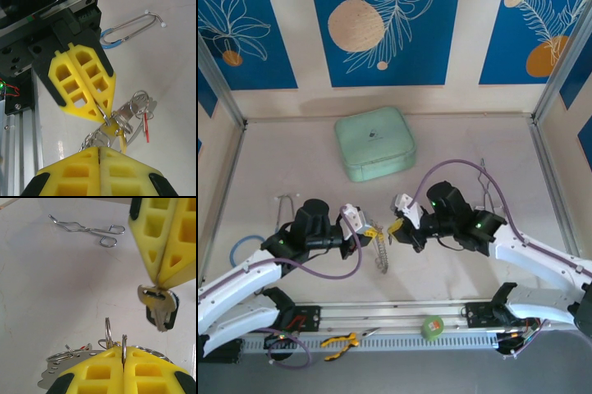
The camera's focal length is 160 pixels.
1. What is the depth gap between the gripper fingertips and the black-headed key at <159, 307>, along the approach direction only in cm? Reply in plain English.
Around 1.5 centimeters forward.
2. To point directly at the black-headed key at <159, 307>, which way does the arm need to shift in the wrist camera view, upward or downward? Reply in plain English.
Move the hand up.
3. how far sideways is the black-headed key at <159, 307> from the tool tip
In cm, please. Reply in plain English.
2.1 centimeters to the right, more or less.
